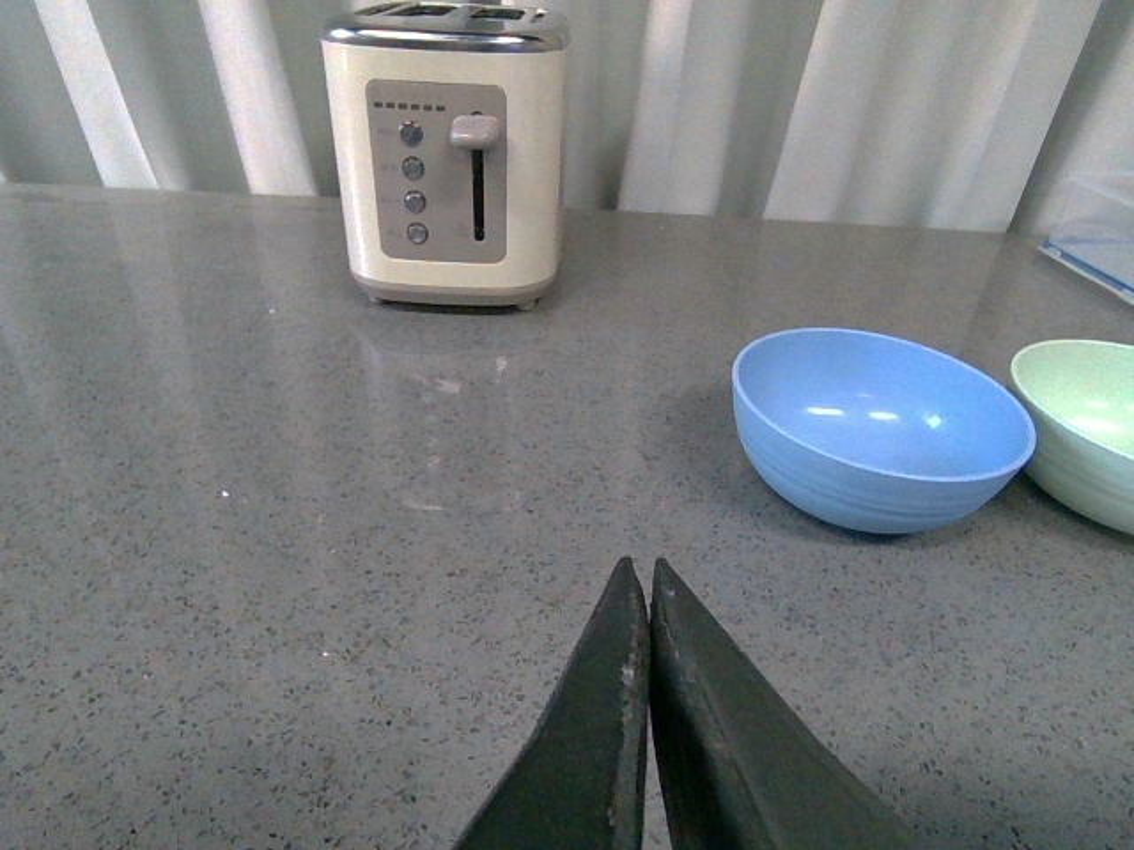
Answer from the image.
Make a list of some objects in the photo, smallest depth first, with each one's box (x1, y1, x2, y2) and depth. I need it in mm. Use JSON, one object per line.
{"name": "blue bowl", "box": [732, 328, 1037, 533], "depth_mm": 376}
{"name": "light green bowl", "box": [1012, 340, 1134, 535], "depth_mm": 392}
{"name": "cream toaster", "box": [322, 2, 569, 308], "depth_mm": 428}
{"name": "clear plastic container", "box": [1042, 172, 1134, 303], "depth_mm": 655}
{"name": "white curtain", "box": [0, 0, 1134, 232], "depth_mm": 702}

